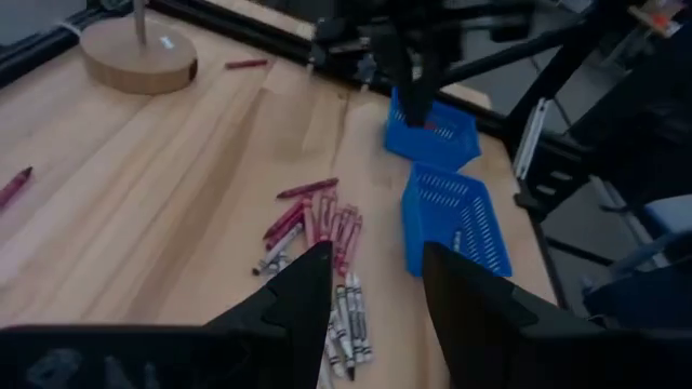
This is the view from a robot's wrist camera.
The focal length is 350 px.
Query: I need the distance between the fingertips and the grey-white crayon seen at (357, 280).
Result: Around 27.5 cm, I'd say.
Query: gripper axis vs the maroon crayon seen at (325, 184): inside 4 cm?
Result: no
Query: How far is the maroon crayon seen at (325, 184) from me, looking through this camera?
Result: About 45.9 cm from the camera.
